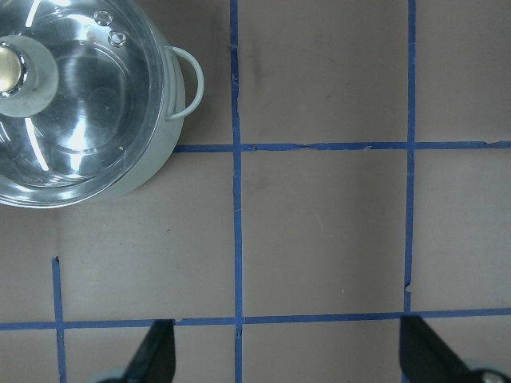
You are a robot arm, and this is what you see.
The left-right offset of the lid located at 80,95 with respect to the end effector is 20 cm left.
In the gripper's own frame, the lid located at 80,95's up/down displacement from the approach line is 13 cm up.
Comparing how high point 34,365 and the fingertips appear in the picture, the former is lower.
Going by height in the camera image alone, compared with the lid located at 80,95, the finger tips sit lower.
